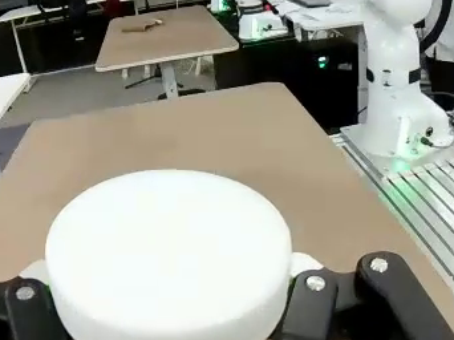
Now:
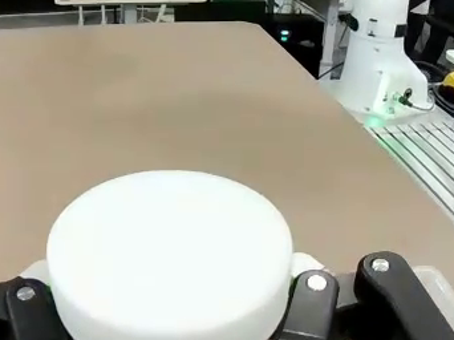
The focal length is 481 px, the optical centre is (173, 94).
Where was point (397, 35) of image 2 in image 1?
[411, 80]
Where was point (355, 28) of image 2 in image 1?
[371, 79]
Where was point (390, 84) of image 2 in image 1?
[411, 126]
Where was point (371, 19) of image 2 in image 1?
[384, 70]
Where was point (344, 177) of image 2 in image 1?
[352, 248]
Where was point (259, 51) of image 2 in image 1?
[283, 116]
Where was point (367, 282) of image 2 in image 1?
on the gripper
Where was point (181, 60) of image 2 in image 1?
[212, 138]
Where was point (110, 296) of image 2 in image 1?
on the gripper
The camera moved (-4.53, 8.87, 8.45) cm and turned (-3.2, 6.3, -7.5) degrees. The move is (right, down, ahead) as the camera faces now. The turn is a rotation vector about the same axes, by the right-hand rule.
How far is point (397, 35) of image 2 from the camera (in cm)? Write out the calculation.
In image 1: (411, 80)
Lens distortion: too large to triangulate
Depth ≈ 83.4 cm
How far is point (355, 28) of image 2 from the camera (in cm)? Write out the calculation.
In image 1: (371, 79)
Lens distortion: too large to triangulate
Depth ≈ 86.9 cm
